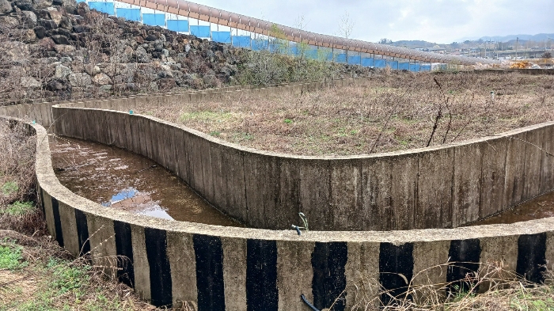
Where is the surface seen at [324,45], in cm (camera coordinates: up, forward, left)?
(932, 4150, -399)

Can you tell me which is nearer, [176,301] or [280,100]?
[176,301]

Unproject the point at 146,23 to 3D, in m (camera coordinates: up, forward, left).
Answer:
(9.19, 34.06, 9.05)

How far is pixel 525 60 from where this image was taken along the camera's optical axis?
5222cm

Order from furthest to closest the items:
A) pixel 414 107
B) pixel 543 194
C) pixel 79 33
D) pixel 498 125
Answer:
pixel 79 33
pixel 414 107
pixel 498 125
pixel 543 194

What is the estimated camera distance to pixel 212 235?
417 centimetres

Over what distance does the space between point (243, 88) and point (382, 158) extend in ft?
62.3

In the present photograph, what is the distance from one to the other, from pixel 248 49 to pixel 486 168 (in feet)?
93.0

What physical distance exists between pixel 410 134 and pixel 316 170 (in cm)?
441

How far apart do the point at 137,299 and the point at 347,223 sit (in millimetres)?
3769

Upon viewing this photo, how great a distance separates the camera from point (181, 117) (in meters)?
15.4

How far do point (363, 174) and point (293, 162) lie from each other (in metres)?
1.08

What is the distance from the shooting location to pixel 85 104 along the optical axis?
2056cm

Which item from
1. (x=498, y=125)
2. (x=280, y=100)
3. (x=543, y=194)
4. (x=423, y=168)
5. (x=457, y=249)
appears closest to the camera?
(x=457, y=249)

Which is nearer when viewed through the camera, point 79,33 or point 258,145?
point 258,145

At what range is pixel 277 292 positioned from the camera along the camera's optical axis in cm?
411

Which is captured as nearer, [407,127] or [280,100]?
[407,127]

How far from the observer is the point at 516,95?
1844cm

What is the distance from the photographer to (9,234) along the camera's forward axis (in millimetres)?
5461

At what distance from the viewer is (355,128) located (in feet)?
40.4

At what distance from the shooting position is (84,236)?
4.98m

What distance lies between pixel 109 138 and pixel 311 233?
43.3 ft

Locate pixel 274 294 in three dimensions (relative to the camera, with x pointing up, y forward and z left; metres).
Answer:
(-1.17, 4.12, 0.02)
